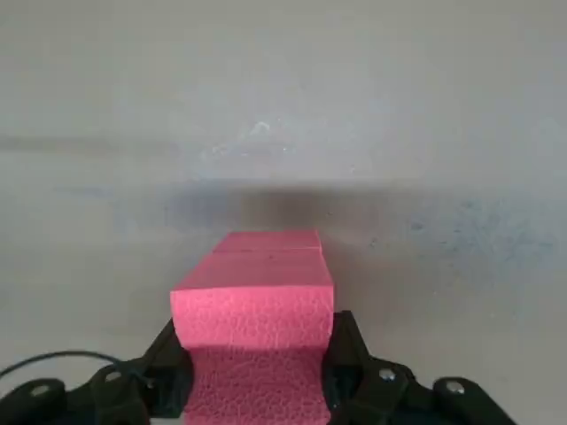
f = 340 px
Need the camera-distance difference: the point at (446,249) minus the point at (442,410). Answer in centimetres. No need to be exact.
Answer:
16
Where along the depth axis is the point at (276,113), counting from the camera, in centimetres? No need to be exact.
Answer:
24
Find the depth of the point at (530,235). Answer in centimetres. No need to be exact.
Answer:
24
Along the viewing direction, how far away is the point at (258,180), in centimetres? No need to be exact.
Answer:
24
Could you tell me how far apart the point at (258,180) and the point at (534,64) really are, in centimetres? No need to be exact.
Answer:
20
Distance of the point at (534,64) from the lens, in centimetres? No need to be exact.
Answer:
23
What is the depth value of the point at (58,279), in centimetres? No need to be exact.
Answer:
25
